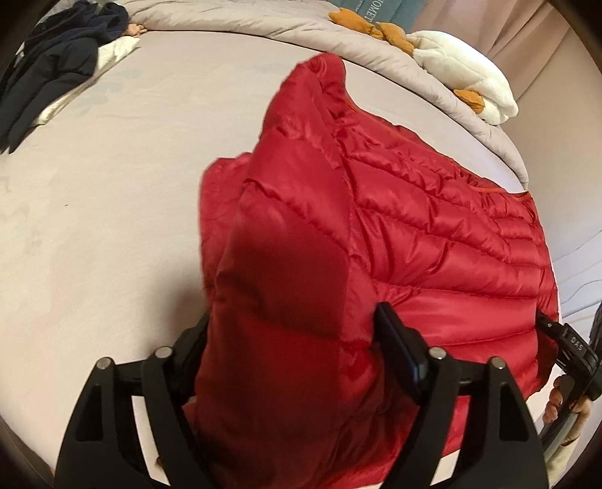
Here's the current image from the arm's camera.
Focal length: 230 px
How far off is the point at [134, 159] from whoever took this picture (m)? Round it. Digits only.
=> 0.16
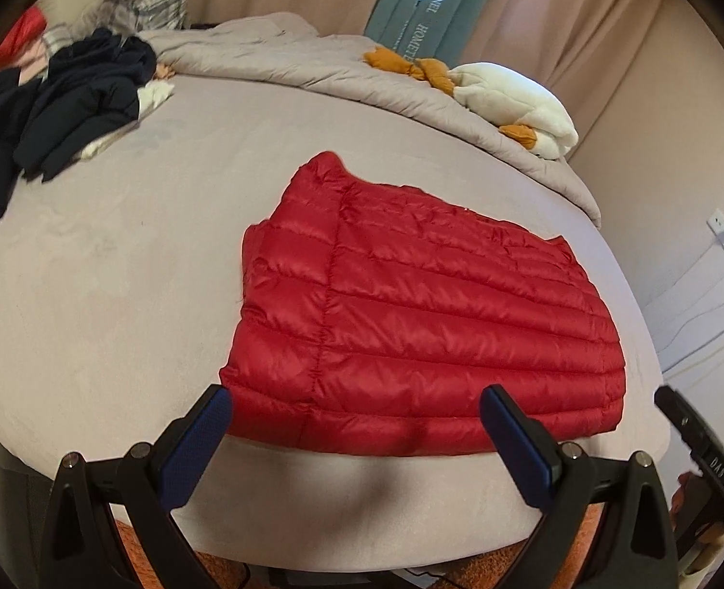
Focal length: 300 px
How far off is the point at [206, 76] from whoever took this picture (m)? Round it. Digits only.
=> 0.53
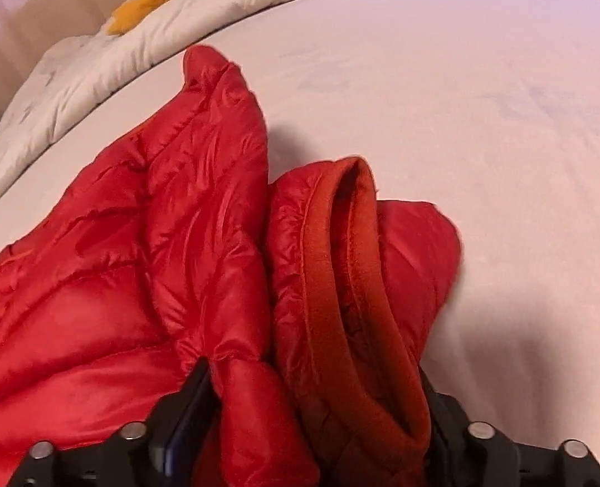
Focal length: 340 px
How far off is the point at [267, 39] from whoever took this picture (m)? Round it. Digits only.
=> 0.39
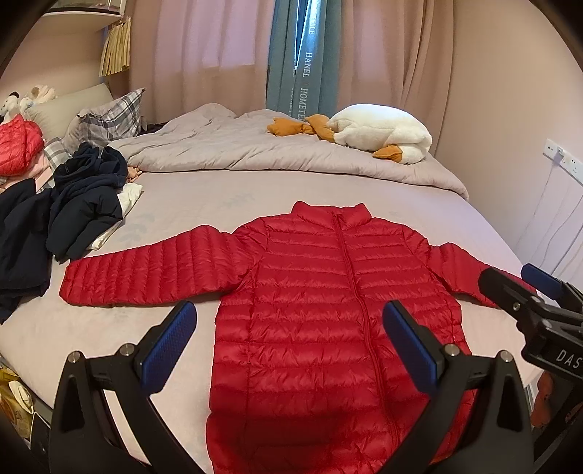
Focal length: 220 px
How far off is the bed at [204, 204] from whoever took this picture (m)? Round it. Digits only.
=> 0.57
